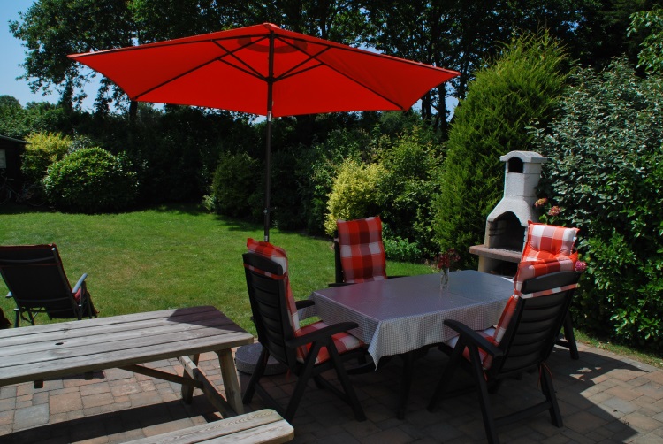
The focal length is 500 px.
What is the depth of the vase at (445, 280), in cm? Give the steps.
Edge pixels: (444, 267), (444, 291)
True span ≈ 18.6 cm
Span in pixels = 291 − 267 = 24 px
Distance from the camera = focal length × true span / span in pixels = 500 × 18.6 / 24 = 387.5 cm
